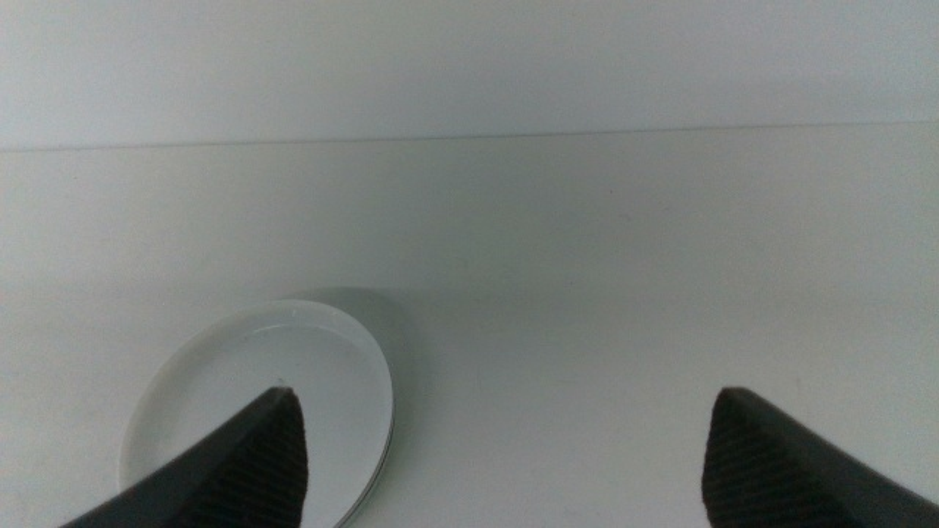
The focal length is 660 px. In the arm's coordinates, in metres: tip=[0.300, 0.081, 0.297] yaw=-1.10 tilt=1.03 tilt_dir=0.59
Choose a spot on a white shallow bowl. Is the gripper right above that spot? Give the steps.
White shallow bowl: pixel (291, 343)
Where the gripper would land: below the image
Error right in the image ≈ -0.200 m
Error up in the image ≈ 0.213 m
Image right, in the arm's axes = (cos(yaw), sin(yaw)) = (cos(-1.10), sin(-1.10)) = (0.454, -0.891)
Image up, in the arm's axes = (-sin(yaw), cos(yaw)) = (0.891, 0.454)
Move = error right × image right + error up × image up = -0.200 × (0.454, -0.891) + 0.213 × (0.891, 0.454) = (0.099, 0.275) m
Target = tip + move = (0.300, 0.081) + (0.099, 0.275) = (0.399, 0.356) m
Distance to move = √(0.099² + 0.275²) = 0.292 m
Lined up (within 0.02 m)? 0.292 ≥ 0.02, so no
